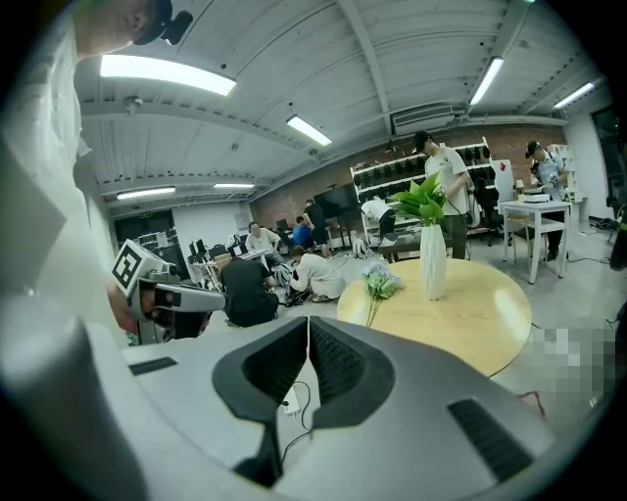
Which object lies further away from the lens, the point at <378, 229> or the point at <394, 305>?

The point at <378, 229>

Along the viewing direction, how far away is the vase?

1.1 ft

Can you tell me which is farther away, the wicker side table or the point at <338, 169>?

I don't see the wicker side table anywhere in the frame.

